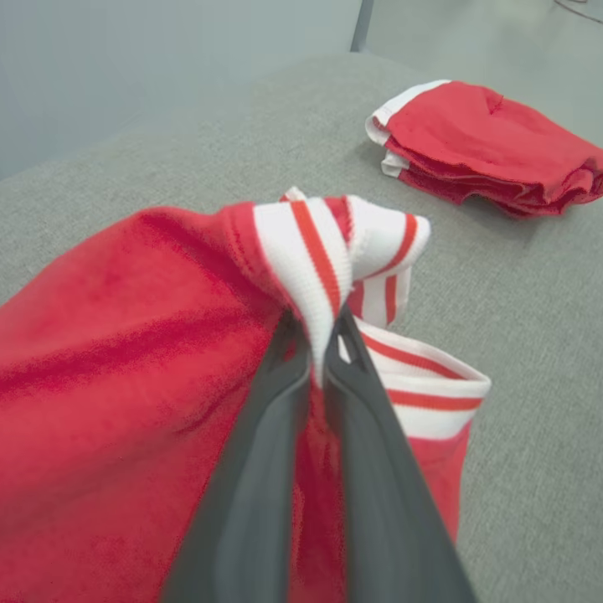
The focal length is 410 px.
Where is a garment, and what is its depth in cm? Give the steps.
Pixel: (474, 145)
Edge pixels: (379, 108), (599, 196)
Size in pixels = √((599 − 379)² + (196 − 108)²) = 237 px
True size ≈ 16.9 cm
Depth = focal length × true size / size in pixels = 410 × 16.9 / 237 = 29.2 cm
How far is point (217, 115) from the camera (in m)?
0.325
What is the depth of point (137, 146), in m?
0.286
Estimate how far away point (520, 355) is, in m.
0.231
